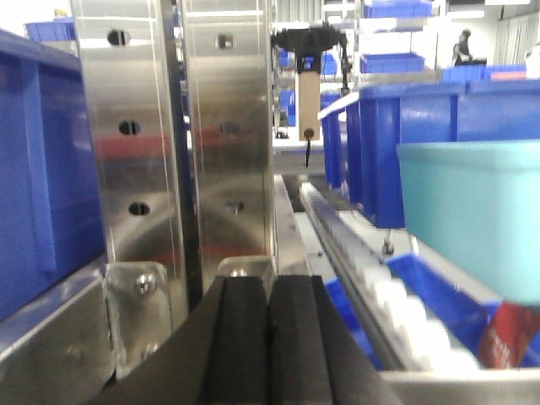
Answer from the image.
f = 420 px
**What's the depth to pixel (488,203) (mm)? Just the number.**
279

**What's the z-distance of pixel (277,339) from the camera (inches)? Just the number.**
3.4

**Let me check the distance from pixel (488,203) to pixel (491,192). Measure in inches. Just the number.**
0.3

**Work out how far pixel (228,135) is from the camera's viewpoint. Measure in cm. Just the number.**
25.0

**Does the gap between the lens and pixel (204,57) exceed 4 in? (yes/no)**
Yes.

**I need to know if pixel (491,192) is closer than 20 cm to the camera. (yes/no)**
No.

